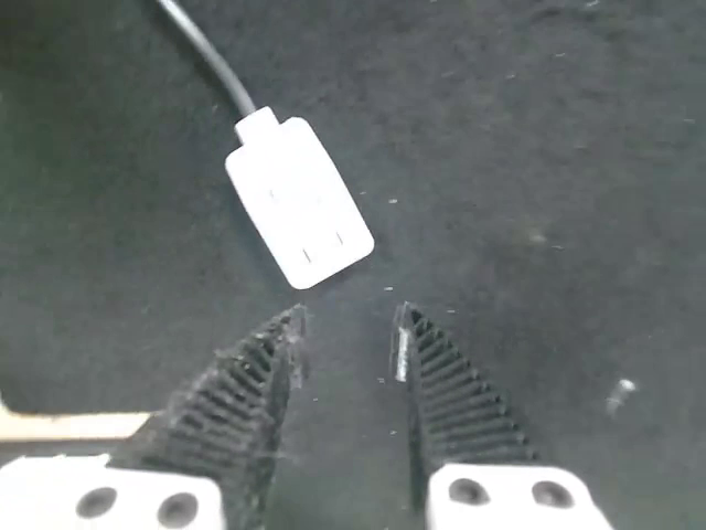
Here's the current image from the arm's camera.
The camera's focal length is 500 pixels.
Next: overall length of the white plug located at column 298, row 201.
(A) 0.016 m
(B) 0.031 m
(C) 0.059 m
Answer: (C) 0.059 m
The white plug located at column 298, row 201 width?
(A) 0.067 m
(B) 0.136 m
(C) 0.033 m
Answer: (C) 0.033 m
